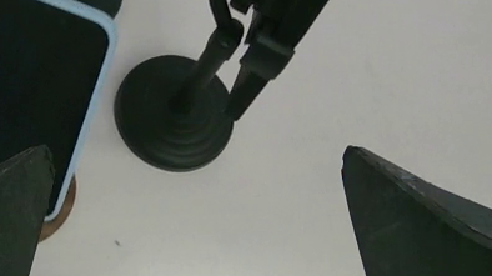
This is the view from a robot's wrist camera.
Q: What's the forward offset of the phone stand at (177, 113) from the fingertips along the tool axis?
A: 18.8 cm
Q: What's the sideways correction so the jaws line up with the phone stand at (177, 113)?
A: 2.0 cm to the left
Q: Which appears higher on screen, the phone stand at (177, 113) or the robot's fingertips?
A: the phone stand at (177, 113)
